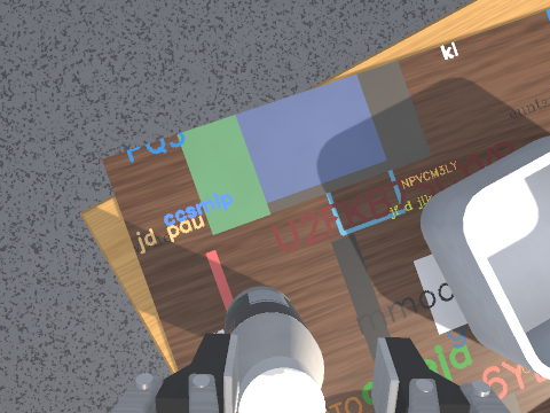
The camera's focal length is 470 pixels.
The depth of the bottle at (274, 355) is 7 inches.
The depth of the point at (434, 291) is 12 inches.
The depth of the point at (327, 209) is 12 inches.
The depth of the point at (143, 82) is 43 inches.
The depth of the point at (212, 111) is 44 inches.
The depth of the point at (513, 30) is 12 inches.
